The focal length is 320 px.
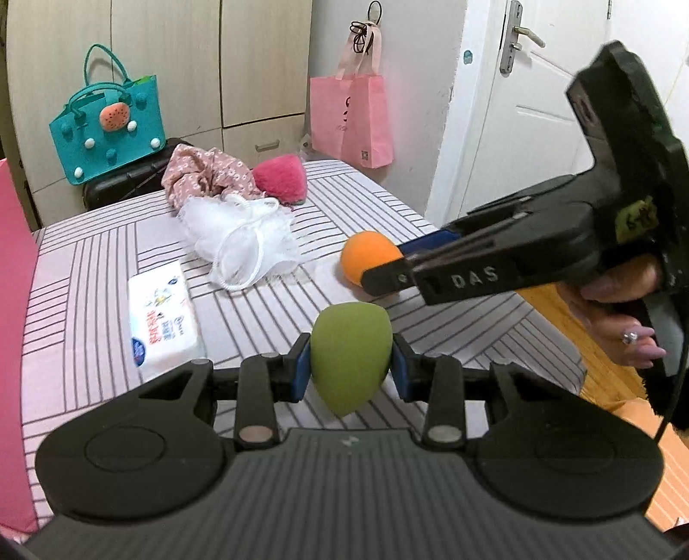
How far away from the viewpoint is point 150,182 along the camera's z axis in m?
0.70

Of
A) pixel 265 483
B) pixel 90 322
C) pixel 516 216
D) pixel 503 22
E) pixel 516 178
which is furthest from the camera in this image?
pixel 516 178

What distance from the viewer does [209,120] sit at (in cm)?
92.6

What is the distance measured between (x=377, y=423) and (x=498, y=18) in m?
0.87

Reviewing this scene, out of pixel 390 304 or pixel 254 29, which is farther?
pixel 254 29

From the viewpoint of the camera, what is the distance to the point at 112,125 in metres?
0.56

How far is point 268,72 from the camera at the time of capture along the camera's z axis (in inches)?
37.52

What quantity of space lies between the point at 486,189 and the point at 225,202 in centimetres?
90.8

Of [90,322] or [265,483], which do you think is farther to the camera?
[90,322]

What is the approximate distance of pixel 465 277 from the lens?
123mm

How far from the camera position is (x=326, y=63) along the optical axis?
977mm

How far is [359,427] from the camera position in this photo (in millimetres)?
153

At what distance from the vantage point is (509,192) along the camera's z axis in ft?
3.31

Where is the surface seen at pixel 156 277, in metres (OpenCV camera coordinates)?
(-0.131, 0.008, 0.193)

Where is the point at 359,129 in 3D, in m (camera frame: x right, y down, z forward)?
(0.033, -0.374, 0.834)

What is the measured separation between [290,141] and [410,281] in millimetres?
1171

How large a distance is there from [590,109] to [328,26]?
112.1cm

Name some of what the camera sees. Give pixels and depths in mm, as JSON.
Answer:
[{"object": "striped table", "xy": [107, 254], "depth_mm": 232}, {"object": "green egg-shaped sponge", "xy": [349, 354], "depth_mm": 128}]
